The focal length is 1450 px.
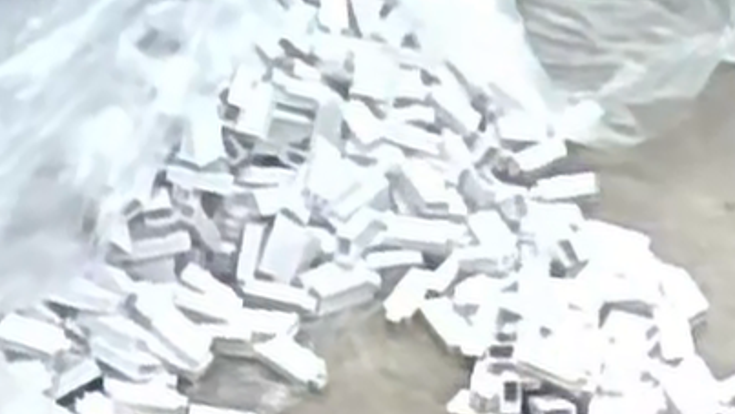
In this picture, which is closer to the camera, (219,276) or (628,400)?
(628,400)

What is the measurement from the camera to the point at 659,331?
475mm

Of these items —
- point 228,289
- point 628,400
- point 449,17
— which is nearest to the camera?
point 628,400

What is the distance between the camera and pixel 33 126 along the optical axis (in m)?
0.47

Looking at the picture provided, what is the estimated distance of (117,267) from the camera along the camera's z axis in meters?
0.49

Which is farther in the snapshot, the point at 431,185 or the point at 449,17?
the point at 449,17

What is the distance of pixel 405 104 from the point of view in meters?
0.54

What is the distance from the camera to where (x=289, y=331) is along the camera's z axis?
19.36 inches

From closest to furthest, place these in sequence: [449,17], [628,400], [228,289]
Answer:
[628,400] < [228,289] < [449,17]

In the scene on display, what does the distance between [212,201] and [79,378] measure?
2.97 inches

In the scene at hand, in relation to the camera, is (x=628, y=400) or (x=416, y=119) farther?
(x=416, y=119)

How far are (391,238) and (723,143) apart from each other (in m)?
0.13

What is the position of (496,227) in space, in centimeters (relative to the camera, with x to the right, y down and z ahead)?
(4.5, 0.7, 51.2)

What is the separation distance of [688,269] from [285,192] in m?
0.14

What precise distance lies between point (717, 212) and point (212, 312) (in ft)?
0.60

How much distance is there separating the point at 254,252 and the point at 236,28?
0.278 ft

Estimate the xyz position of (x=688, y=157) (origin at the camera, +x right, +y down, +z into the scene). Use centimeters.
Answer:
(11.8, -1.8, 53.8)

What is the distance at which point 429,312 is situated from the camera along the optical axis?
493 millimetres

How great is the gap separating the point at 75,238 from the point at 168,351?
0.160ft

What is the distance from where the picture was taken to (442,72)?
1.823 feet

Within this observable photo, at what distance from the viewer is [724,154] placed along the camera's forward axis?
1.770ft

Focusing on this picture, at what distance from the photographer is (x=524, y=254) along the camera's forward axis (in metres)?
0.50

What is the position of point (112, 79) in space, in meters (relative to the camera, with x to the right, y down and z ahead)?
(-0.089, -0.045, 0.504)
